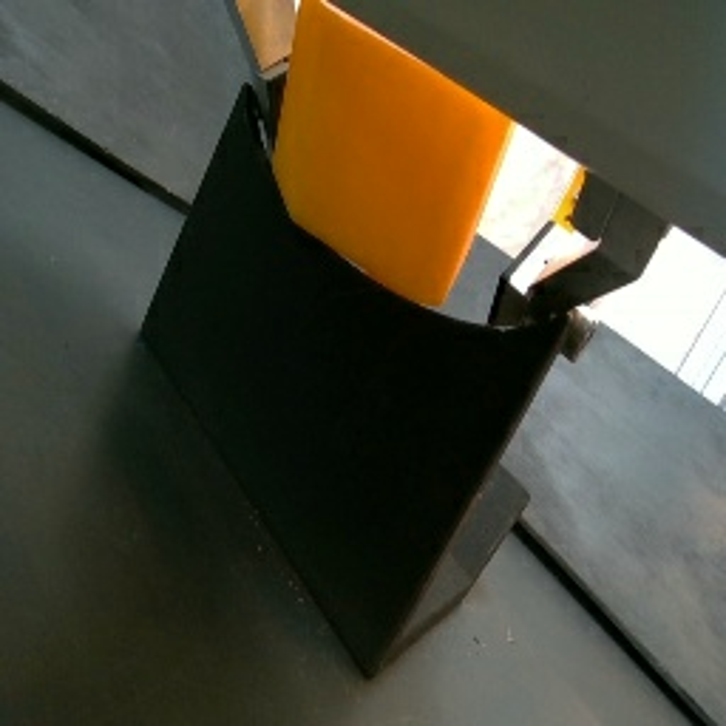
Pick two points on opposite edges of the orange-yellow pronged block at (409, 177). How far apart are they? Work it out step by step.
Physical size ≈ 5.5 cm
Endpoints: (285, 100), (478, 220)
Size in the image = √((478 - 285)² + (220 - 100)²) = 227 px
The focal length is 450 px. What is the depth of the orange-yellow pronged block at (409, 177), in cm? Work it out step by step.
Depth = focal length × physical size / size in the image = 450 × 5.5 / 227 = 10.9 cm
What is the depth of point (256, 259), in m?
0.14
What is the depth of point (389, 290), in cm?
11.3
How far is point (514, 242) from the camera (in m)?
0.56
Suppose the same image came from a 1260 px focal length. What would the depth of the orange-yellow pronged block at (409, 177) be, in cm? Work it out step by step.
Depth = focal length × physical size / size in the image = 1260 × 5.5 / 227 = 30.5 cm
